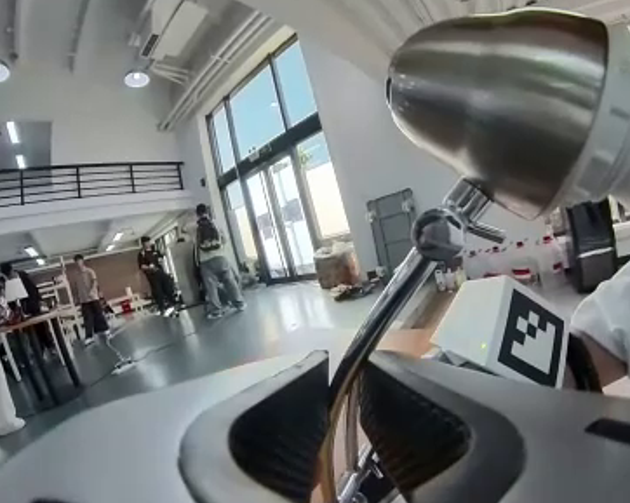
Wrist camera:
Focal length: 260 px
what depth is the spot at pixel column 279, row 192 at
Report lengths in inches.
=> I'd say 195.1 in.
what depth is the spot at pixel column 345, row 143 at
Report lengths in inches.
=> I'd say 137.8 in.
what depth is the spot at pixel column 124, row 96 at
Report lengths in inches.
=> I'd say 195.6 in.
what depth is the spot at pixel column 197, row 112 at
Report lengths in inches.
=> I'd say 224.0 in.
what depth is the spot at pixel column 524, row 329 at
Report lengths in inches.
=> I'd say 5.2 in.
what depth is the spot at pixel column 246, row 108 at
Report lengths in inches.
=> I'd say 201.0 in.
